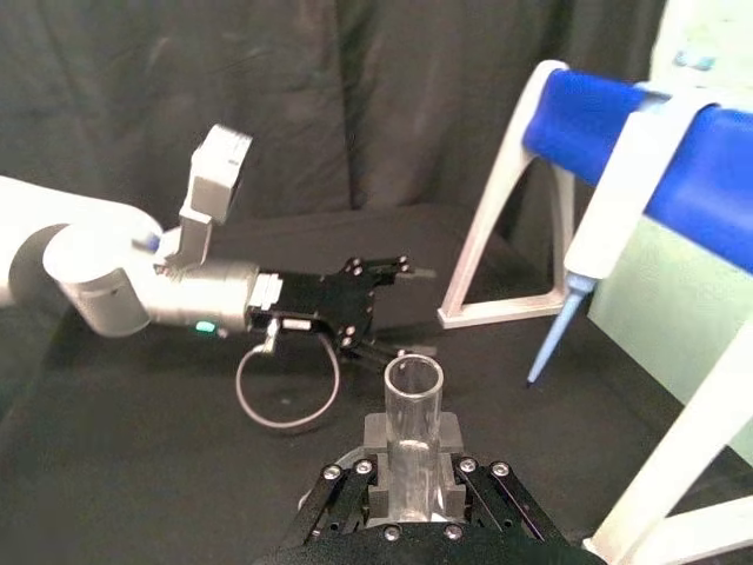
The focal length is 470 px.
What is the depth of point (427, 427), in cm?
13.7
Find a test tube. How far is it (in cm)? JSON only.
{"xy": [414, 377], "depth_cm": 14.1}
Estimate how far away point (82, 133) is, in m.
0.667
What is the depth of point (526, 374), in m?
0.467
